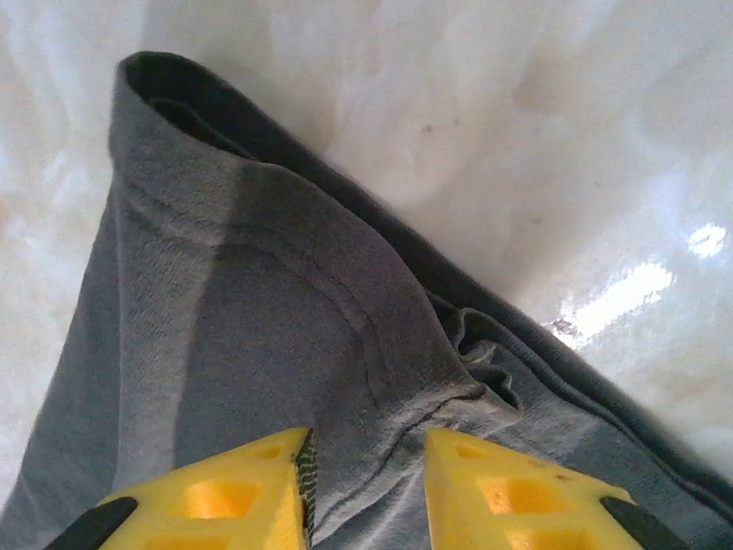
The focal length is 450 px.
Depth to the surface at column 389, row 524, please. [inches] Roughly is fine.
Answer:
It's 6 inches away.
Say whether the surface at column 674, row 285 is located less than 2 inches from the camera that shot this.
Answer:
no
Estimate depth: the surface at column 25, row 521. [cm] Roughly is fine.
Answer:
22 centimeters or so.
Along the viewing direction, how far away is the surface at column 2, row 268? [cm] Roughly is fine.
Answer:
I'd estimate 16 centimeters.
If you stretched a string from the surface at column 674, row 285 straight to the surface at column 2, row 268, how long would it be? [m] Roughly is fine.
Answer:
Around 0.21 meters, point to point.
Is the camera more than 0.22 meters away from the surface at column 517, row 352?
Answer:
no
